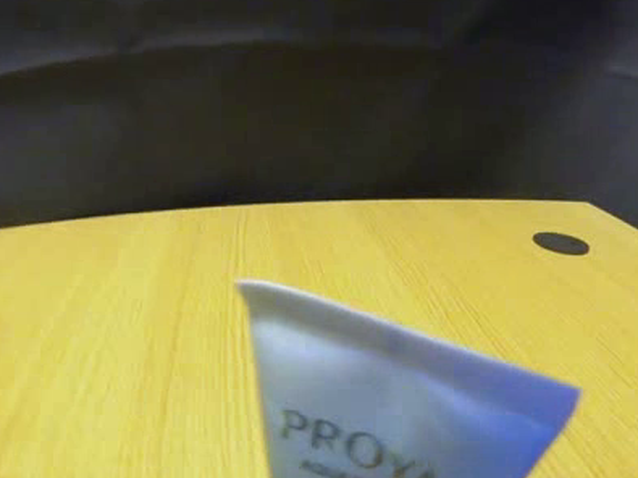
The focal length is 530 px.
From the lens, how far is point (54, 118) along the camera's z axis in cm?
44.7

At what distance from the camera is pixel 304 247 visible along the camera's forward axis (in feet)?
1.303

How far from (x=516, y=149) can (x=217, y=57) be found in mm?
343

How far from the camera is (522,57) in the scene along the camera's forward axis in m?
0.522

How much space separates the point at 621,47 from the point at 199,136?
520 millimetres

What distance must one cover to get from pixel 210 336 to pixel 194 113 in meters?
0.294

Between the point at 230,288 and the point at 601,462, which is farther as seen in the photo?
the point at 230,288

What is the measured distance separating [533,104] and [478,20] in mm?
128

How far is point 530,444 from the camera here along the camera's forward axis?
0.066 metres

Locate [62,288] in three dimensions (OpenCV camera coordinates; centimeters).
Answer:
(-18.2, 3.1, 33.3)

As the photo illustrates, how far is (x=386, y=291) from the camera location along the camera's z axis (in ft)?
1.069

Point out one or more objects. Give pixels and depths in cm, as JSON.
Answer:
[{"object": "light wooden desk", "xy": [118, 389], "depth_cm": 22.4}]

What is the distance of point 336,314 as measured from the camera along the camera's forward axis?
74mm

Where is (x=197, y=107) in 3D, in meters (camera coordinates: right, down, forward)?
(-0.117, -0.147, 0.477)

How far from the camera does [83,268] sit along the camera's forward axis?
1.197ft

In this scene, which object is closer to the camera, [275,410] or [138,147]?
[275,410]

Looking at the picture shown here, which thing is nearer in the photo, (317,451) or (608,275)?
(317,451)

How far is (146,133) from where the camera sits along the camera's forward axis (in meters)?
0.475
